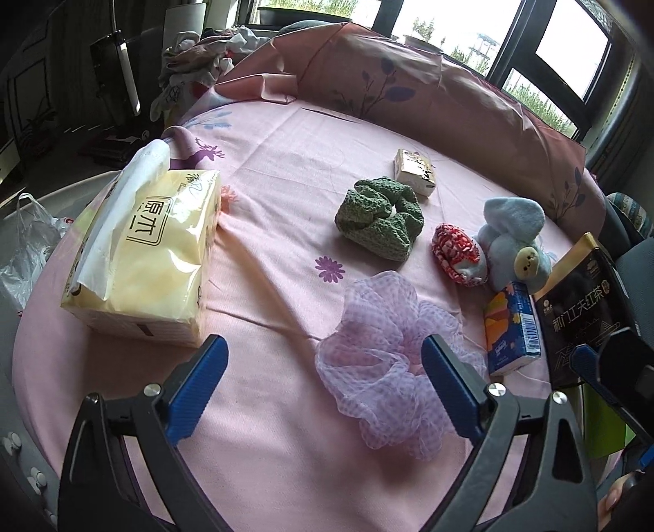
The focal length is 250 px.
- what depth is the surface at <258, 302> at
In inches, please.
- 6.7 inches
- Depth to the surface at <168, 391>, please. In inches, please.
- 2.6 inches
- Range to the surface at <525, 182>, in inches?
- 17.7 inches
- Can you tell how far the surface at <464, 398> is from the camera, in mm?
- 67 millimetres
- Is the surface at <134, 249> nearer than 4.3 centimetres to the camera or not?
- no
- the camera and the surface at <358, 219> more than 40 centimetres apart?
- no
